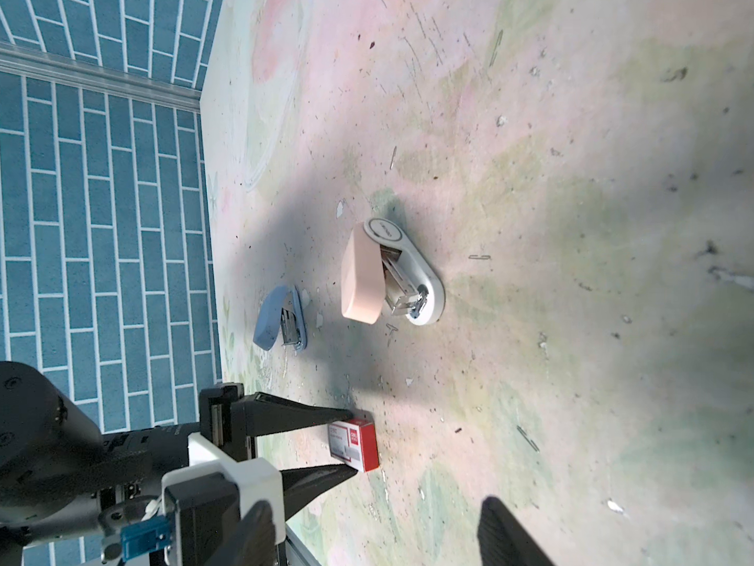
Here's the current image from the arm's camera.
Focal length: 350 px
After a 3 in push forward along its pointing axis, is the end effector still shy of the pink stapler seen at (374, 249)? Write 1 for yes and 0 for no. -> 1
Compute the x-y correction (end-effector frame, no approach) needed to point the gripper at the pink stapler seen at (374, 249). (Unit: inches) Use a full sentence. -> The end effector points straight at the pink stapler seen at (374, 249) after shifting 0.2 in right and 1.2 in up.
